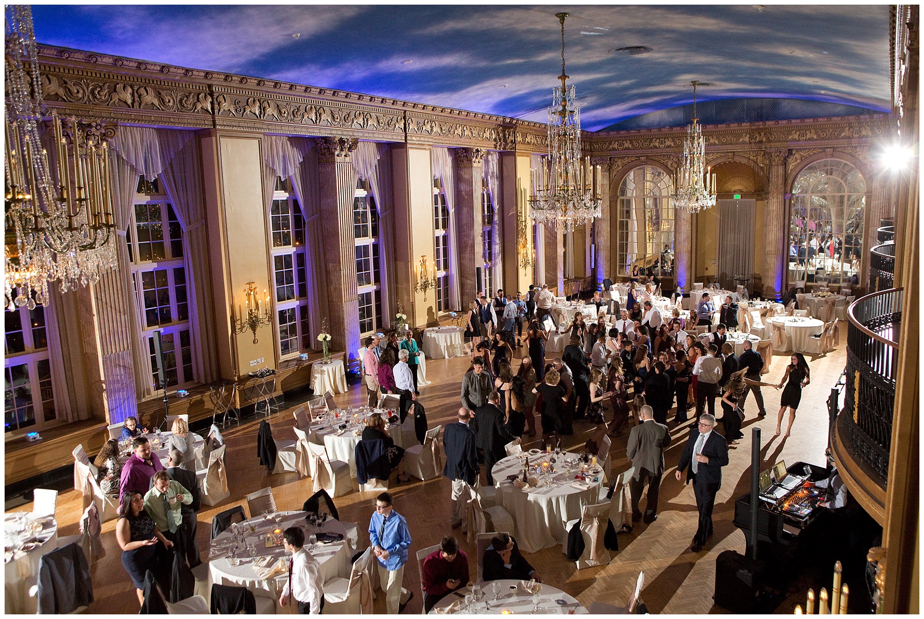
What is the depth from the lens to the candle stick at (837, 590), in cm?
338.7
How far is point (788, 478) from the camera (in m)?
6.695
